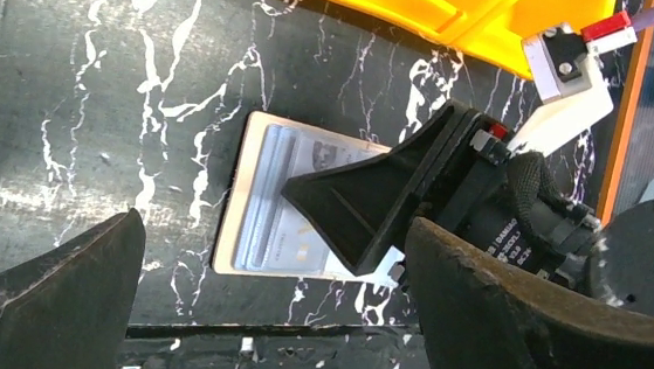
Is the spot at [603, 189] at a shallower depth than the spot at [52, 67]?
No

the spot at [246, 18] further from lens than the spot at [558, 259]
Yes

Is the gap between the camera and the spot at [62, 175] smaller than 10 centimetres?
No

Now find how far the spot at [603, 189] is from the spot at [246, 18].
Around 49.7 centimetres

